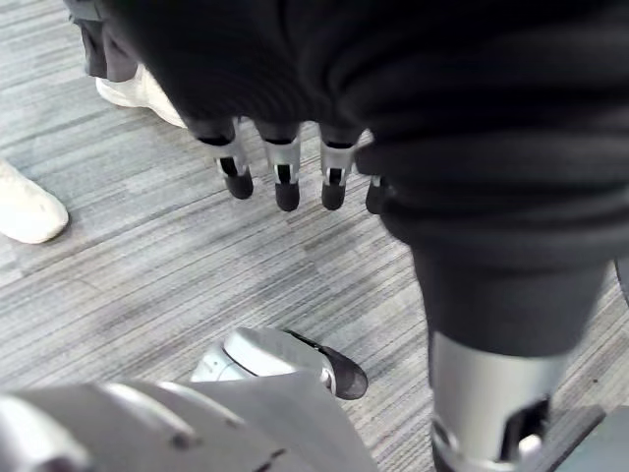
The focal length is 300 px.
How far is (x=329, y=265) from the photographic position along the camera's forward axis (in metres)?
0.575

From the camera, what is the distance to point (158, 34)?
0.234ft

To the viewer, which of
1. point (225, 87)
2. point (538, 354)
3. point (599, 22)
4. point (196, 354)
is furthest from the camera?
point (196, 354)

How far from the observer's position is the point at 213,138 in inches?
4.96

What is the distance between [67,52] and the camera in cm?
64.7

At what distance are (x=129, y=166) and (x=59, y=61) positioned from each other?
317mm

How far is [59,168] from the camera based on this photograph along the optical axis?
56.3cm

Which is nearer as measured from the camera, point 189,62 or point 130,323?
point 189,62

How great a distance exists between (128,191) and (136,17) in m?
0.600

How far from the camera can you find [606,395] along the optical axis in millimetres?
570

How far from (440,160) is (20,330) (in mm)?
675

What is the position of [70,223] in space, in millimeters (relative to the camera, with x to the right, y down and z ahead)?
(-454, -41, 535)

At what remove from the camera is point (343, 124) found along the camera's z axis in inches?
3.35

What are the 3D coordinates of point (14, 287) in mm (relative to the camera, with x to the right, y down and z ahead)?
(-514, 69, 491)

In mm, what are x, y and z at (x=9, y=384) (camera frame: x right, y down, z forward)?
(-483, 214, 450)

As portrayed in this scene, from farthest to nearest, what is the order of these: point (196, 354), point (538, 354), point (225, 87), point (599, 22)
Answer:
point (196, 354) → point (225, 87) → point (538, 354) → point (599, 22)

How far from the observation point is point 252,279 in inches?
21.57

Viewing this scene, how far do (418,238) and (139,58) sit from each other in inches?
3.53

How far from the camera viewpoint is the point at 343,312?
551 mm

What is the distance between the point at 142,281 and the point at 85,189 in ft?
0.706

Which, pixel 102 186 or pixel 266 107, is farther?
pixel 102 186

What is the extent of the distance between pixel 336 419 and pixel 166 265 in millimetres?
467
